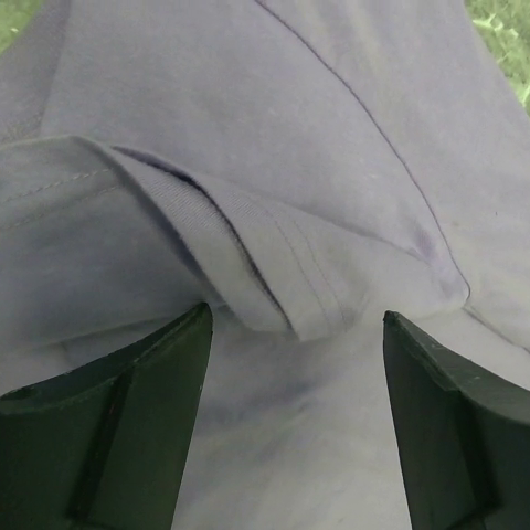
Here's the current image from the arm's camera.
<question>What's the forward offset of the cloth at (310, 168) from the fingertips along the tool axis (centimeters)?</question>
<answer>Approximately 5.3 centimeters.</answer>
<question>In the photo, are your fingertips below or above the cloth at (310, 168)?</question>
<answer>Below.</answer>
